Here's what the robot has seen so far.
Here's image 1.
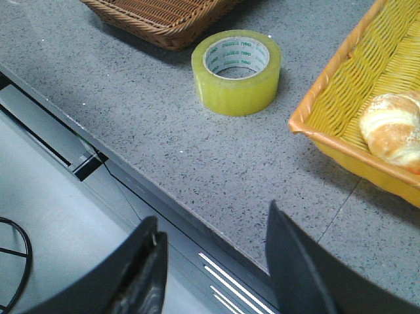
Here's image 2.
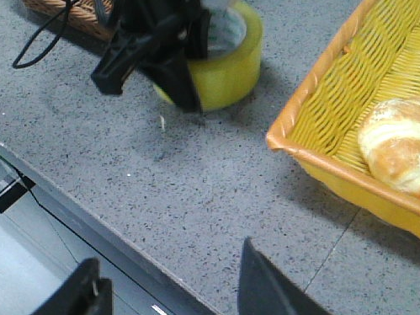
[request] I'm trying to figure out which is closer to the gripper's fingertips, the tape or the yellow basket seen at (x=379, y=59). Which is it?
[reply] The tape.
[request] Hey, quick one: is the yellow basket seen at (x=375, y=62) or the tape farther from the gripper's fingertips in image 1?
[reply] The yellow basket.
